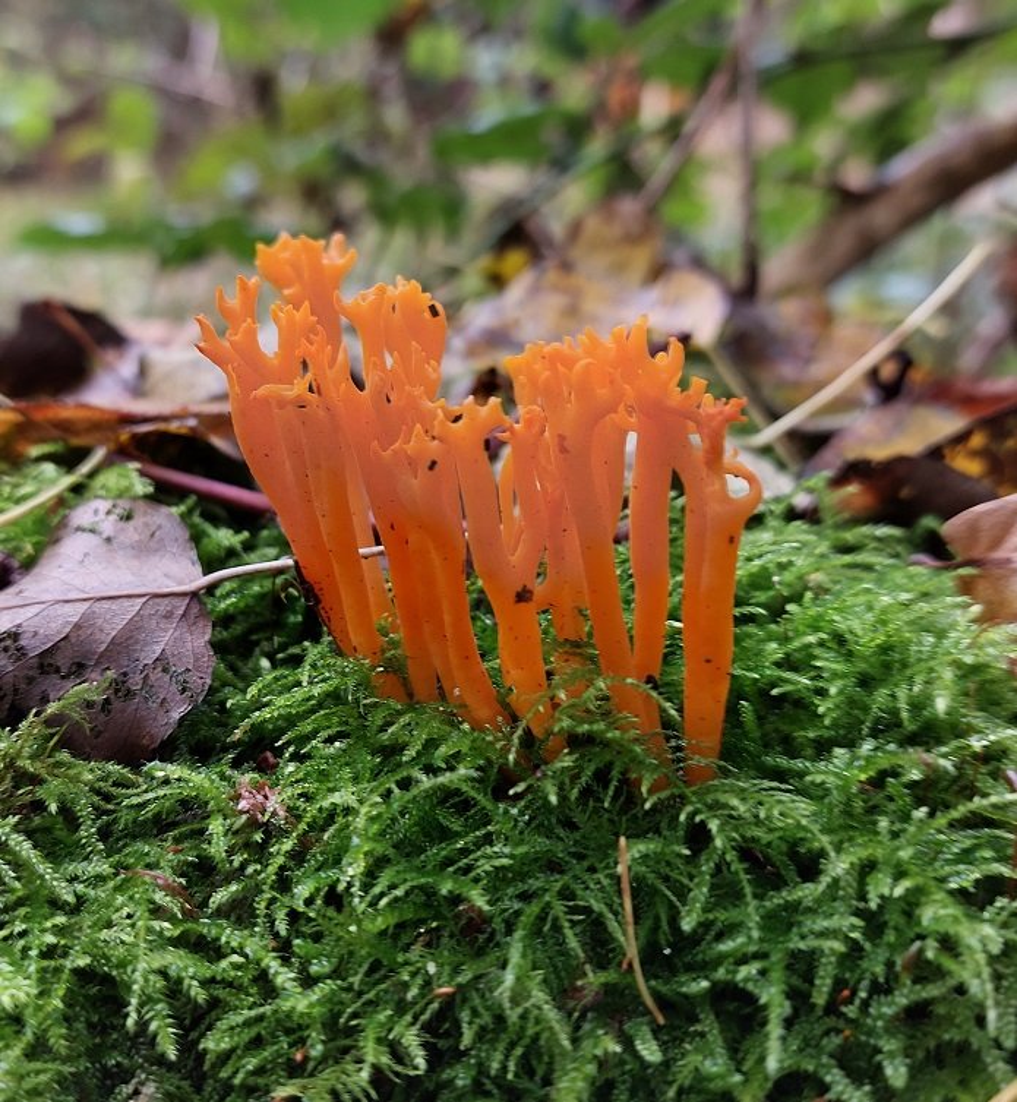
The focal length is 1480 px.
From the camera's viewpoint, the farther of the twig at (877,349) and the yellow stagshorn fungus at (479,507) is the twig.
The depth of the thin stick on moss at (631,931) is 5.2 in.
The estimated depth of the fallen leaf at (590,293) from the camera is 9.5 in.
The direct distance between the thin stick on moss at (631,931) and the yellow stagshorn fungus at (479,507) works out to 1.6 in.
